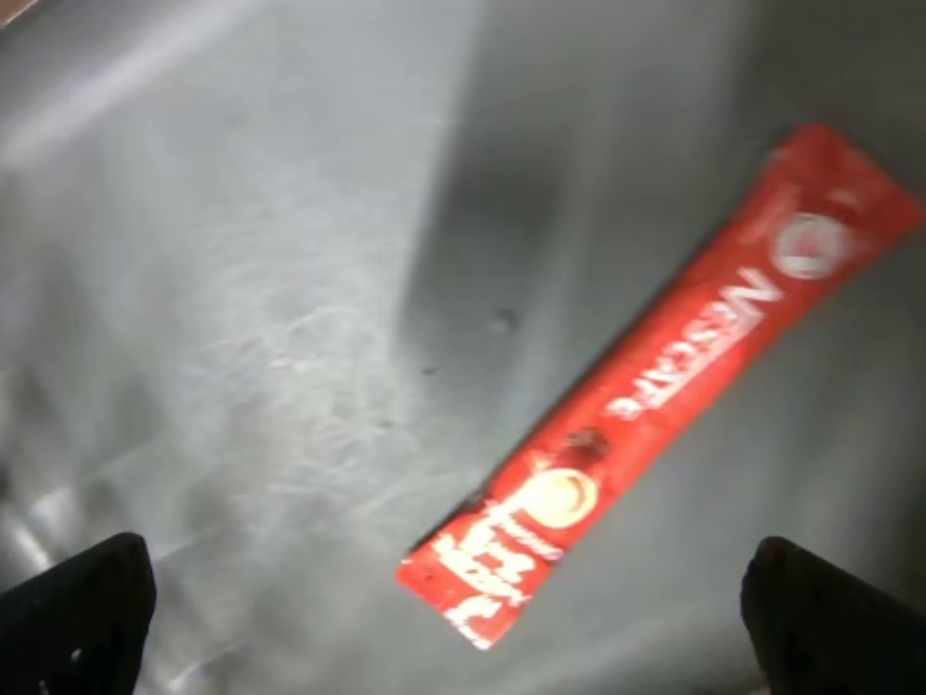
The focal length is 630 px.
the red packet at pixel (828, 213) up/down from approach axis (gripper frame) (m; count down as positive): -0.04
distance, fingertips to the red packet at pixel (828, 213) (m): 0.12
